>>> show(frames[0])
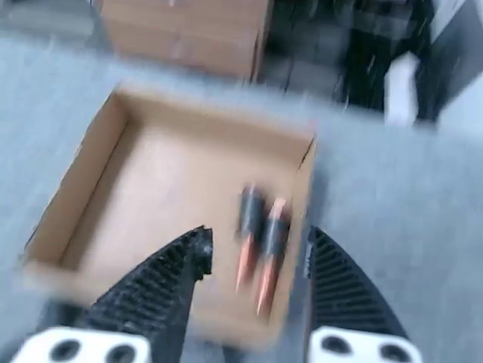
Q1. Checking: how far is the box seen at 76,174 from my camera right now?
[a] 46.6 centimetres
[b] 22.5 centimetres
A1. b

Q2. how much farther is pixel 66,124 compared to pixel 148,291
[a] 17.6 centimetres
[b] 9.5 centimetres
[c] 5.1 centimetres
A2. a

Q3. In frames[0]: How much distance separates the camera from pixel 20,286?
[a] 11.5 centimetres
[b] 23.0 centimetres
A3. b

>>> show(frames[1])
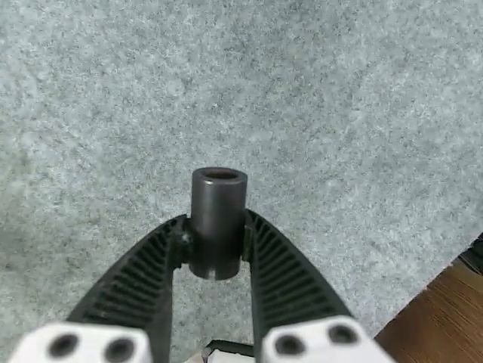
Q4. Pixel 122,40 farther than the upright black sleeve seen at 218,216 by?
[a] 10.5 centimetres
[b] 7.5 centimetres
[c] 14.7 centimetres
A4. a

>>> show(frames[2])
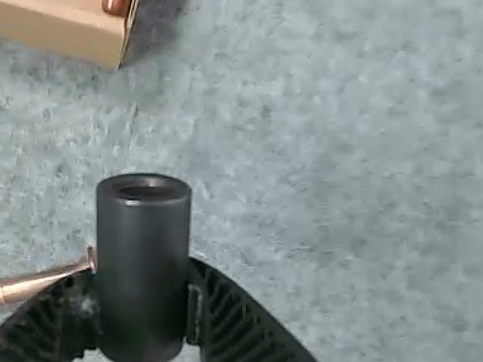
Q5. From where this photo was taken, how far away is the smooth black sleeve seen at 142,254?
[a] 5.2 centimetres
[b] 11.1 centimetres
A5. b

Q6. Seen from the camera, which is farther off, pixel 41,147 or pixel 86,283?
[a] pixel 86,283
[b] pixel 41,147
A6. b

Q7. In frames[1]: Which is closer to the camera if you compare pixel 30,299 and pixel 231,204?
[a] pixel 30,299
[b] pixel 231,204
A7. b

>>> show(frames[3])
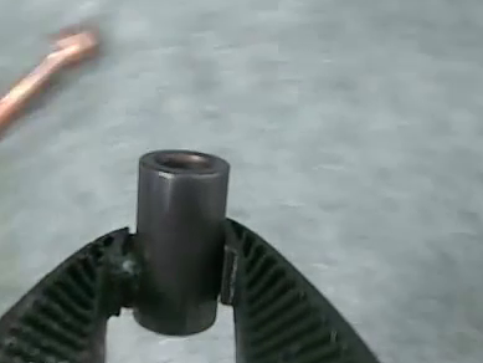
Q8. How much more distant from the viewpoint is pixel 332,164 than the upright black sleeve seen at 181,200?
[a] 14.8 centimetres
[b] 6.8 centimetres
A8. a

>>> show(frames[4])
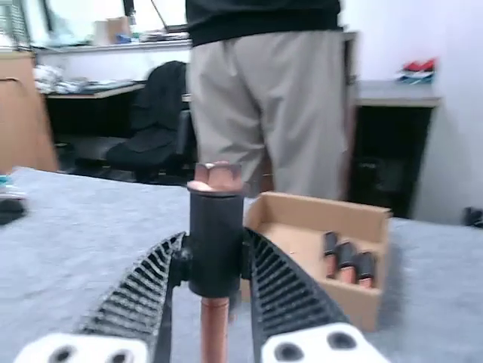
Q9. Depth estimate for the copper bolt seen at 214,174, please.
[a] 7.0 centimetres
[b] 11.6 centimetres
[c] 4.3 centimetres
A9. b

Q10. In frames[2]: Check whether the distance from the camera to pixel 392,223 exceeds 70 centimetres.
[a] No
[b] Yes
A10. a

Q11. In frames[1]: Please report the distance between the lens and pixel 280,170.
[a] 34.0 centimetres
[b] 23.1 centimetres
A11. b

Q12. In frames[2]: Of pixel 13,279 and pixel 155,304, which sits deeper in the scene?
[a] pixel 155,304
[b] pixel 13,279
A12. b

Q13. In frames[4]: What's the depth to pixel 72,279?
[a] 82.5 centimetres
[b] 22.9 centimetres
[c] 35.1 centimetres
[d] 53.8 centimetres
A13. c

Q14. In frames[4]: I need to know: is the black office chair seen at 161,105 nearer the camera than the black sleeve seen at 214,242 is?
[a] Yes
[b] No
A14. b

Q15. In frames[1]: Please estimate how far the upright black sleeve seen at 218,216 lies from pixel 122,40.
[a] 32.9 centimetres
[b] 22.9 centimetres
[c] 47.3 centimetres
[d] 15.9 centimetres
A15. d

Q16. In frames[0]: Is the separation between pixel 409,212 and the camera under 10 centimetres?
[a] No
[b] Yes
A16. a

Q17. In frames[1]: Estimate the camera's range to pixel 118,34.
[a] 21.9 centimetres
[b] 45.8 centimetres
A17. a

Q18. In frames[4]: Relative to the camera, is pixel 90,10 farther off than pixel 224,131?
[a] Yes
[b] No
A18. a

